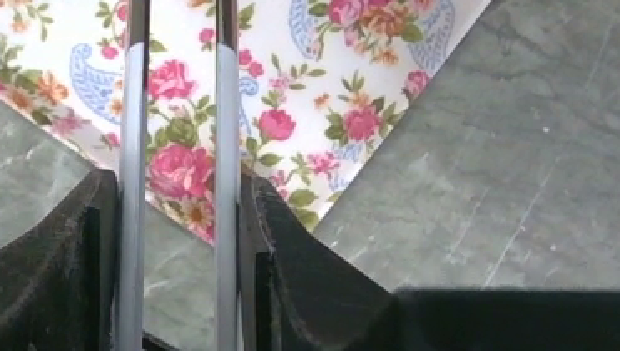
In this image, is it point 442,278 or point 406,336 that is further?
point 442,278

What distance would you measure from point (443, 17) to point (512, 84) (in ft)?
0.15

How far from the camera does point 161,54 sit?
11.93 inches

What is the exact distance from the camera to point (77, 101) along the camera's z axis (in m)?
0.30

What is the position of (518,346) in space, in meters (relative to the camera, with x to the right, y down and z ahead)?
(0.009, 0.008, 0.035)

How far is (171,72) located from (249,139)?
0.04 m

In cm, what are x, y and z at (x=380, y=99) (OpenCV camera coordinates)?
(3.0, -3.4, 32.2)

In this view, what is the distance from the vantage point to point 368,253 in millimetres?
346

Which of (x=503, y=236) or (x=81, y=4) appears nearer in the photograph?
(x=81, y=4)

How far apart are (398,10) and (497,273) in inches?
5.23

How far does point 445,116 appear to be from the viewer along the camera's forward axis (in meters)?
0.34

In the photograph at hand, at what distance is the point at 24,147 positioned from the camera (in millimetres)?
307

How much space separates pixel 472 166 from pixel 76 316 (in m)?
0.27

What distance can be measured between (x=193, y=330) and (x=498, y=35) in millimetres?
193

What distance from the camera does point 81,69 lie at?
30.0 cm

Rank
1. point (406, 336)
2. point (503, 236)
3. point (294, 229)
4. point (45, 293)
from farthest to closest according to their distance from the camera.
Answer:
point (503, 236)
point (294, 229)
point (45, 293)
point (406, 336)

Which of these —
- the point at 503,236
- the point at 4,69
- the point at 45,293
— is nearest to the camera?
the point at 45,293

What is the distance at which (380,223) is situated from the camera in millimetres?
344

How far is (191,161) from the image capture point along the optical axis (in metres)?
0.32

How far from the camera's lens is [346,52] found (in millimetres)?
317

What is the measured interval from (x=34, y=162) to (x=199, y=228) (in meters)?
0.08

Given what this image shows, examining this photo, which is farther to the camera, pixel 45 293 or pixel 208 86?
pixel 208 86

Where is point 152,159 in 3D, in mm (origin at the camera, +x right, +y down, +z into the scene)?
(-70, -7, 315)
